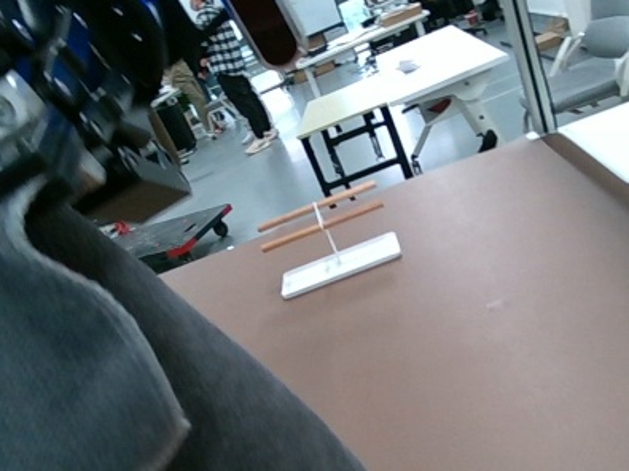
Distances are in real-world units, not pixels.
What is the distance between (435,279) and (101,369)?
81.9 centimetres

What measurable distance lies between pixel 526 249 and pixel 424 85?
1.684 meters

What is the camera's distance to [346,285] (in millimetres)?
1094

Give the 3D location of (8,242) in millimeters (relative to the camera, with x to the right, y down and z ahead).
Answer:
(-99, 3, 205)

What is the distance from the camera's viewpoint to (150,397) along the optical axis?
0.211 metres

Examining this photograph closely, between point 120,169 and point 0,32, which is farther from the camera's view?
point 120,169

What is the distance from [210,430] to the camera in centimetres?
23.5

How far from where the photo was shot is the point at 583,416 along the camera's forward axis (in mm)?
603

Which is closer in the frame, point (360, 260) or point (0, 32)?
point (0, 32)

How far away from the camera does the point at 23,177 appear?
21.5 cm

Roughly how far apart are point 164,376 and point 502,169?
1.189 m

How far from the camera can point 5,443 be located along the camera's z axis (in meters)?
0.202

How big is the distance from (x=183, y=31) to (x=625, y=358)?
0.574m

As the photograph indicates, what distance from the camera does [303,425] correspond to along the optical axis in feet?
0.827

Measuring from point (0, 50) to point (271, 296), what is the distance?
96.2 centimetres

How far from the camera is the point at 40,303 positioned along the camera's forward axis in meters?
0.209

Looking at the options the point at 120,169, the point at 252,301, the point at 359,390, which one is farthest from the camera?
the point at 252,301

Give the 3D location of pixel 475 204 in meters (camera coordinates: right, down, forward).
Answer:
(0.313, -0.059, 1.191)

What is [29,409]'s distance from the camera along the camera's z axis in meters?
0.206

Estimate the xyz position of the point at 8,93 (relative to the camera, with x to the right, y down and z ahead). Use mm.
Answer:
(-108, -50, 230)

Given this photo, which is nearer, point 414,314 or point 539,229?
point 414,314

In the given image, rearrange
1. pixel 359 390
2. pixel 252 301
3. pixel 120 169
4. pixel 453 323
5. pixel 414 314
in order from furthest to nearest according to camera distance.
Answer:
pixel 252 301, pixel 414 314, pixel 453 323, pixel 359 390, pixel 120 169

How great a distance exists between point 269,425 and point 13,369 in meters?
0.095
